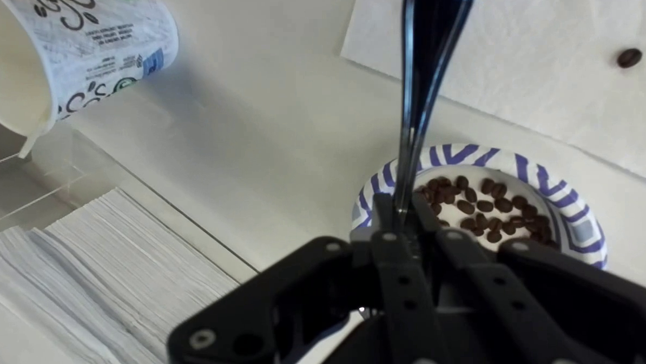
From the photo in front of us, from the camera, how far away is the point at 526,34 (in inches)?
8.17

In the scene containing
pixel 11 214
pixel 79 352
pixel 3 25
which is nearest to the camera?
pixel 3 25

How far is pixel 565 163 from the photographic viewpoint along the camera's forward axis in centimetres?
22.9

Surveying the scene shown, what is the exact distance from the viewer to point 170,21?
0.293 metres

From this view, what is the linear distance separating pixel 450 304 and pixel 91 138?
1.342ft

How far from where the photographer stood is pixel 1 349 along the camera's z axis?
12.53 inches

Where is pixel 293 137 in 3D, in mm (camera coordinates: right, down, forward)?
(-22, -34, 301)

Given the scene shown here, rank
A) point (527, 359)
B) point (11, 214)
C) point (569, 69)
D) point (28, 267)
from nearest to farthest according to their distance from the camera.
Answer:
point (527, 359), point (569, 69), point (28, 267), point (11, 214)

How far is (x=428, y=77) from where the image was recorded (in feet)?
0.393

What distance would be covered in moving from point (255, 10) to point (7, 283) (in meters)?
0.271

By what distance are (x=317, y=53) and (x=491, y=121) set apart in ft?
0.384

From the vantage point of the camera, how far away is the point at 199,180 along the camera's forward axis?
0.368 metres

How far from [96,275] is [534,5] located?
379 millimetres

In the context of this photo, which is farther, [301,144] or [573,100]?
[301,144]

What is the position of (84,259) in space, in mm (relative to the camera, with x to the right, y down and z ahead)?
(-211, 68, 354)

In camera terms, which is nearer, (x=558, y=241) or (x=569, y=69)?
(x=569, y=69)

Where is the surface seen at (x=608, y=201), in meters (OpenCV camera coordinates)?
(0.165, 0.011, 0.228)

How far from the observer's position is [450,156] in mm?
220

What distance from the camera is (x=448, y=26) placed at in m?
0.109

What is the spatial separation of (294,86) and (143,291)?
9.01 inches

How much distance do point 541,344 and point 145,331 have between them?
0.334 metres

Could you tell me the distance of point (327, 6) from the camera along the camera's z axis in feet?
0.802
